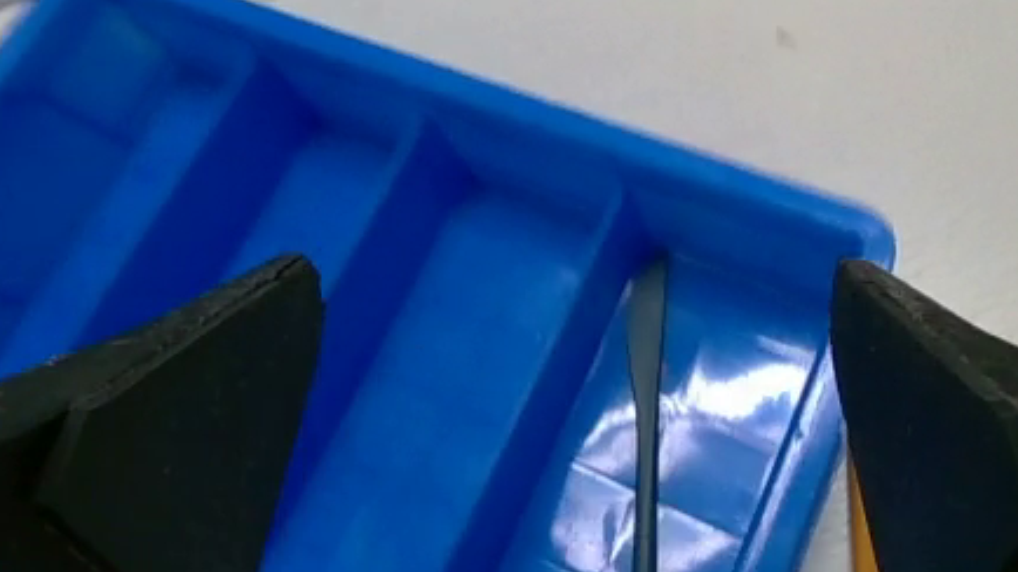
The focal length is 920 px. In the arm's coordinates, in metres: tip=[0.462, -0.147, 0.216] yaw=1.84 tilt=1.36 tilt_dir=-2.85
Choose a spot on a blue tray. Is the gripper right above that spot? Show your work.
Blue tray: at (165, 132)
Going straight down, the gripper lands at: (678, 481)
Error right in the image ≈ -0.234 m
Error up in the image ≈ 0.161 m
Image right, in the arm's axes = (cos(yaw), sin(yaw)) = (cos(1.84), sin(1.84)) = (-0.266, 0.964)
Image up, in the arm's axes = (-sin(yaw), cos(yaw)) = (-0.964, -0.266)
Move = error right × image right + error up × image up = -0.234 × (-0.266, 0.964) + 0.161 × (-0.964, -0.266) = (-0.093, -0.268) m
Goal = tip + move = (0.462, -0.147) + (-0.093, -0.268) = (0.369, -0.415) m
Length of the move = √((-0.093)² + (-0.268)²) = 0.284 m
Lined up (within 0.02 m)? 0.284 ≥ 0.02, so no
